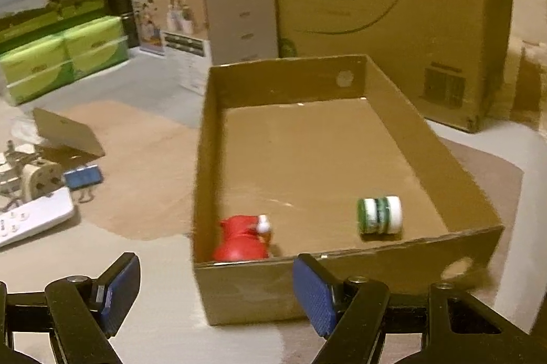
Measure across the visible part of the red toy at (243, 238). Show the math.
Physical size ≈ 3.3 cm
Endpoints: (223, 238), (270, 238)
Size in pixels = 270 − 223 = 47 px
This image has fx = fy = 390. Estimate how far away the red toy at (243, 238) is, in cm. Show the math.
Distance from the camera = focal length × physical size ÷ size in pixels = 390 × 3.3 ÷ 47 = 27.4 cm
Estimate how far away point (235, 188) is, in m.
0.386
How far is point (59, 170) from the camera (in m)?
0.401
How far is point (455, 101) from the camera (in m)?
0.415
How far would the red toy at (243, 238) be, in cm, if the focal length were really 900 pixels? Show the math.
Distance from the camera = focal length × physical size ÷ size in pixels = 900 × 3.3 ÷ 47 = 63.2 cm
